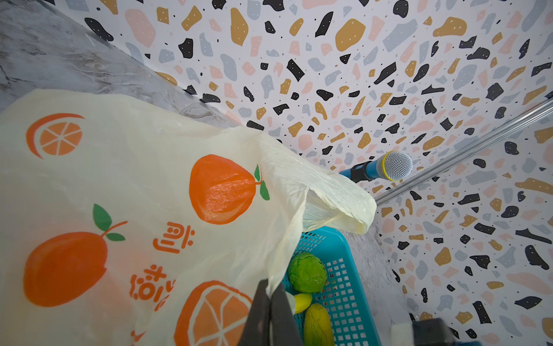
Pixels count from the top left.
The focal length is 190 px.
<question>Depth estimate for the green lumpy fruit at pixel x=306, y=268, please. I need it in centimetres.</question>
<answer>36.3cm</answer>
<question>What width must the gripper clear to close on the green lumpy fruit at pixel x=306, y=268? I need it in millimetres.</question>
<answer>69mm</answer>
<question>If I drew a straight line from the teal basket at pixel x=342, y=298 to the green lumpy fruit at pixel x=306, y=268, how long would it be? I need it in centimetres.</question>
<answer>8.5cm</answer>
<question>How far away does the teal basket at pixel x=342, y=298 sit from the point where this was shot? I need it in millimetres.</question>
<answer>361mm</answer>
